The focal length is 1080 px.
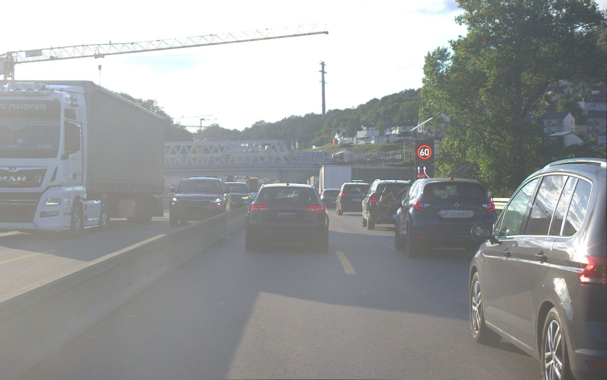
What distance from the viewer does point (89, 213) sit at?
27.7m

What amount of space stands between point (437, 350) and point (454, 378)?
1322mm

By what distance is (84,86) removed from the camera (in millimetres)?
29459

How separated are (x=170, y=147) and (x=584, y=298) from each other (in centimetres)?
3547

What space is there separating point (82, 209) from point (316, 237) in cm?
828

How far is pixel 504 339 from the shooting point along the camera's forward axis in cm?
908

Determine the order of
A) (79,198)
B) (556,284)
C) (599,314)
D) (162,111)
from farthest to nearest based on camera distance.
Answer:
(162,111)
(79,198)
(556,284)
(599,314)

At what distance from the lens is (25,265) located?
18017 mm

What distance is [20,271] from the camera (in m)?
17.1

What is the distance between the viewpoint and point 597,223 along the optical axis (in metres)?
6.55

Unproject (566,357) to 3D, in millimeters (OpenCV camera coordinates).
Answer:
(1693, 1088, 6926)

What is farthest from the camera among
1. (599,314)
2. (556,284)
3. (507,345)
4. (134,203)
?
(134,203)

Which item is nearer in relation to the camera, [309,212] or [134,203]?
[309,212]

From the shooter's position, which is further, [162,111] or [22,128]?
[162,111]

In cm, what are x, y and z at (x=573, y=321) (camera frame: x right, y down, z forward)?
(166, 82, 660)

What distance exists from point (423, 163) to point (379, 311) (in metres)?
63.8

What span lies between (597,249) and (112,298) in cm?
628

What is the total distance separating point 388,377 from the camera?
8191 mm

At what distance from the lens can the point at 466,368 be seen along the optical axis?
8.57 meters

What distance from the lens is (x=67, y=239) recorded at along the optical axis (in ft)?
86.0

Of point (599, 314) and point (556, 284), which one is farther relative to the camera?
point (556, 284)

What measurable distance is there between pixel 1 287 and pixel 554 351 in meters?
10.3

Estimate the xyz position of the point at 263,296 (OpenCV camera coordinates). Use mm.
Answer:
(-485, 1380, 13679)
